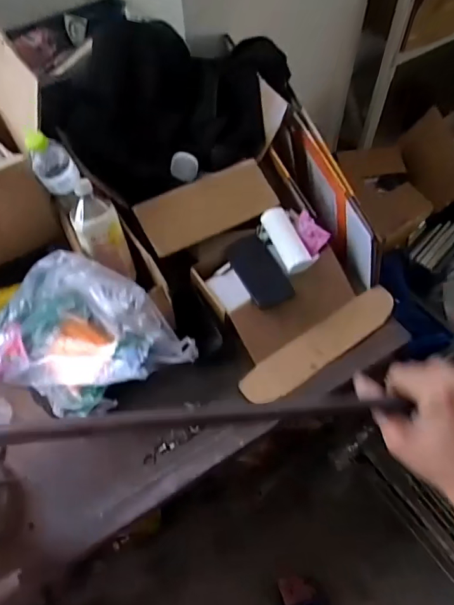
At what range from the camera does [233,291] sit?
86.5 centimetres

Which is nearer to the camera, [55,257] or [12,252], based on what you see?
[55,257]

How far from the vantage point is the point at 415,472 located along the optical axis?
38.2 centimetres

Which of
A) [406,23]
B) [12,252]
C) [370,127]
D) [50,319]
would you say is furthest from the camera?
[370,127]

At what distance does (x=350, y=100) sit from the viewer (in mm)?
1848

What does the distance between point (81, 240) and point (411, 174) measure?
145.0 centimetres

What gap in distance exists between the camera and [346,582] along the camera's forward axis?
127.0cm

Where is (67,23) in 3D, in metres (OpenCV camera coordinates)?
(-0.456, -0.796, 1.308)

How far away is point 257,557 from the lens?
4.206 feet

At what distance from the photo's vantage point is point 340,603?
50.05 inches

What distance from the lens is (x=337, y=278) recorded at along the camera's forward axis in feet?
3.007

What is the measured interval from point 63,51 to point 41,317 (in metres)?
0.912

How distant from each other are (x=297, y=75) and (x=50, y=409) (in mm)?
1544

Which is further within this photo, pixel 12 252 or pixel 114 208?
pixel 12 252

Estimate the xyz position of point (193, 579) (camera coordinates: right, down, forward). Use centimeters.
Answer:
(-9.2, 76.5, 126.3)

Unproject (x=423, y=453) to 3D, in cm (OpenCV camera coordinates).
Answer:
(16.2, 12.5, 37.7)

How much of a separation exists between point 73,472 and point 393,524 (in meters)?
1.044

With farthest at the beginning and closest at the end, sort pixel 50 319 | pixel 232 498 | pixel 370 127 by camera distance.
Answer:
pixel 370 127 → pixel 232 498 → pixel 50 319

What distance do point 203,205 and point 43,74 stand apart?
0.762 metres

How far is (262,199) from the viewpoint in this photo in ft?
3.032

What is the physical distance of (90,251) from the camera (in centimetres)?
82.2

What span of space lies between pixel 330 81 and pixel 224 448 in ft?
5.084

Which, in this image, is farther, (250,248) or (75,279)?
(250,248)
